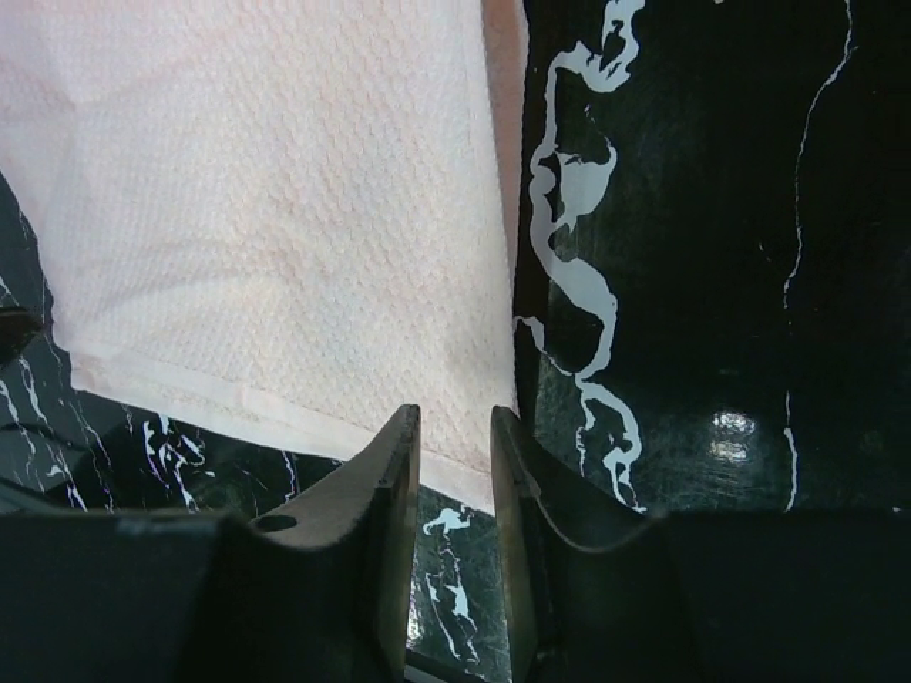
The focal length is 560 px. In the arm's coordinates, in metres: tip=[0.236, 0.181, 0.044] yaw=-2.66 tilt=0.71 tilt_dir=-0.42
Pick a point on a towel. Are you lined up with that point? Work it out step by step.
Towel: pixel (254, 185)
Spot straight below the gripper: (502, 381)
Gap right in the picture ~ -0.091 m
Gap up in the picture ~ 0.058 m
Picture right, in the arm's axes = (cos(yaw), sin(yaw)) = (cos(-2.66), sin(-2.66)) = (-0.886, -0.463)
Picture up, in the arm's axes = (-sin(yaw), cos(yaw)) = (0.463, -0.886)
Move = gap right * picture right + gap up * picture up = -0.091 * (-0.886, -0.463) + 0.058 * (0.463, -0.886) = (0.107, -0.009) m
Target = tip + move = (0.236, 0.181) + (0.107, -0.009) = (0.343, 0.172) m
Distance to move = sqrt(0.107**2 + (-0.009)**2) = 0.107 m
Lined up (within 0.02 m)? 0.107 >= 0.02, so no
